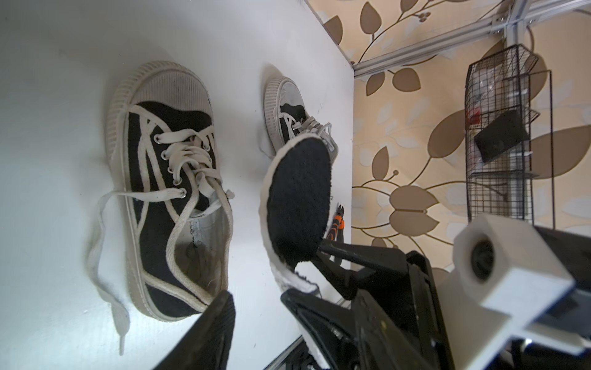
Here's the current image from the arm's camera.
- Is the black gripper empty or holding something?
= Holding something
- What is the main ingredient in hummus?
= Chickpeas
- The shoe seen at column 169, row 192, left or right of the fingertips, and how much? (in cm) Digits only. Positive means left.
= 10.5
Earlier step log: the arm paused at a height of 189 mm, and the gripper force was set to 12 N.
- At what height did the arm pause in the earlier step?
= The arm paused at a height of 189 mm.
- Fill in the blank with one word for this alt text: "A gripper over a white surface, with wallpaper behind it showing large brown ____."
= Leaves
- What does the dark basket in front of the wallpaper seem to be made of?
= Metal wire
